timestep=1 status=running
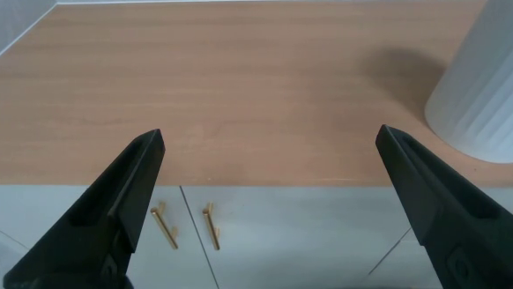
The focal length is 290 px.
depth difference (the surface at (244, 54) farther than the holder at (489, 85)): 9.7 inches
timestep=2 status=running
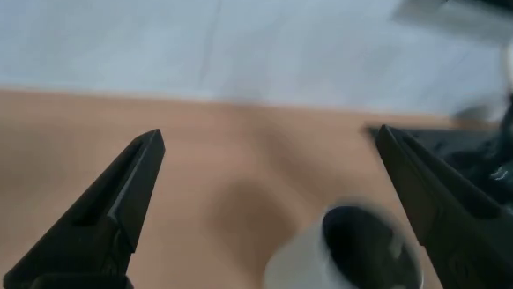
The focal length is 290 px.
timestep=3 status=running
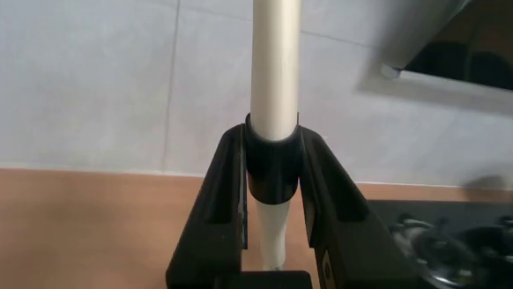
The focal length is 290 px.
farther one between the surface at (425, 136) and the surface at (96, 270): the surface at (425, 136)
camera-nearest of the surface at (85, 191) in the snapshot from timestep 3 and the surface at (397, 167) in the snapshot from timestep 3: the surface at (85, 191) in the snapshot from timestep 3
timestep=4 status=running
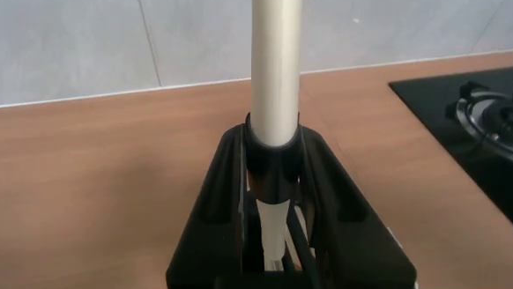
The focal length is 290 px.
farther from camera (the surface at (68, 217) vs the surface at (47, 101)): the surface at (47, 101)
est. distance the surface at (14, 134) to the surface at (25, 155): 2.4 inches
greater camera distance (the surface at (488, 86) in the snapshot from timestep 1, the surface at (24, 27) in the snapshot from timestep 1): the surface at (24, 27) in the snapshot from timestep 1
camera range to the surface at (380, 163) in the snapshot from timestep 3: 33.3 inches
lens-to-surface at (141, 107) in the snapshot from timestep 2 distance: 26.2 inches
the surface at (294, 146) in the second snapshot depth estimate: 30.3 inches
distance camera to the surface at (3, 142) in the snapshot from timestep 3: 24.0 inches
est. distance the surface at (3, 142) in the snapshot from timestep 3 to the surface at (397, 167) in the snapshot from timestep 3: 40.0 inches
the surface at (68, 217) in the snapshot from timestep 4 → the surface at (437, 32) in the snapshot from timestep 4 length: 32.8 inches
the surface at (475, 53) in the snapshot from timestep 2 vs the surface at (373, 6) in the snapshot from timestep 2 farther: the surface at (475, 53) in the snapshot from timestep 2
